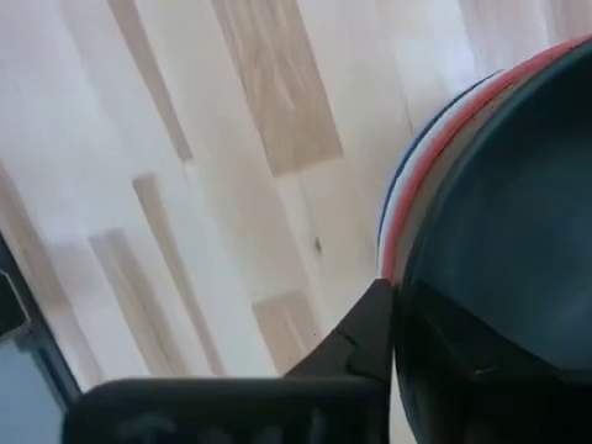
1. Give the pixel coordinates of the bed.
There isn't a bed in this view.
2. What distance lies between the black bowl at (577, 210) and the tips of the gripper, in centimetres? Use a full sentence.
From the end effector fingertips to the black bowl at (577, 210) it is 9.4cm.
